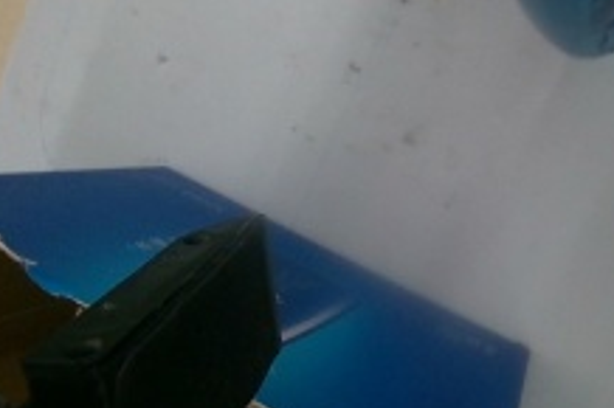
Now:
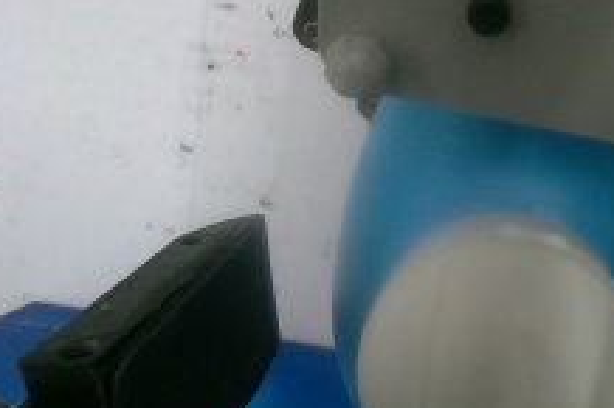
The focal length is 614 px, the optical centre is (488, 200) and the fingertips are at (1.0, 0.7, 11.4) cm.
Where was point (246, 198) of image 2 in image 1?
[392, 129]
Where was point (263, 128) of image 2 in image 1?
[431, 69]
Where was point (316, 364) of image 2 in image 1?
[413, 314]
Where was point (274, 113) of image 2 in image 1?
[447, 60]
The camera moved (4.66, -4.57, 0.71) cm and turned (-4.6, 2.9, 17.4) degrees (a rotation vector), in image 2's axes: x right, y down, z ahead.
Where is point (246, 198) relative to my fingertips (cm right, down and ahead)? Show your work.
In image 1: (392, 129)
Lens distortion: small
With the camera's turn undone = (392, 129) rotated by (4.6, -2.9, -17.4) degrees = (334, 116)
Parallax in x = 334 − 246 = 88 px
Pixels from centre = 334 − 488 = -154 px
Depth = (focal length × move right − pixels from centre × move ahead) / parallax = (614 × 4.66 − (-154) × 0.71) / 88 = (2861.24 − (-109.34)) / 88 = 2970.58 / 88 = 33.8 cm
Right of the camera = (x − centre x) × depth / focal length = (246 − 488) × 33.8 / 614 = -13.3 cm
Down from the camera = (y − centre y) × depth / focal length = (198 − 200) × 33.8 / 614 = -0.1 cm
From the fingertips = (right, down, depth) − fingertips = (-13.3, -0.1, 33.8) − (1.0, 0.7, 11.4) = (-14.3, -0.8, 22.4) cm
If I closed now, would that point be between the fingertips? no
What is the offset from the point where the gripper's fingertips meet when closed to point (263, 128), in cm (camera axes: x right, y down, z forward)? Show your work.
In image 1: (431, 69)
Lens distortion: small
With the camera's turn undone = (431, 69) rotated by (4.6, -2.9, -17.4) degrees = (353, 45)
Parallax in x = 353 − 263 = 90 px
Pixels from centre = 353 − 488 = -135 px
Depth = (focal length × move right − pixels from centre × move ahead) / parallax = (614 × 4.66 − (-135) × 0.71) / 90 = (2861.24 − (-95.85)) / 90 = 2957.09 / 90 = 32.9 cm
Right of the camera = (x − centre x) × depth / focal length = (263 − 488) × 32.9 / 614 = -12.1 cm
Down from the camera = (y − centre y) × depth / focal length = (128 − 200) × 32.9 / 614 = -3.9 cm
From the fingertips = (right, down, depth) − fingertips = (-12.1, -3.9, 32.9) − (1.0, 0.7, 11.4) = (-13.1, -4.6, 21.5) cm
If I closed now, would that point be between the fingertips? no
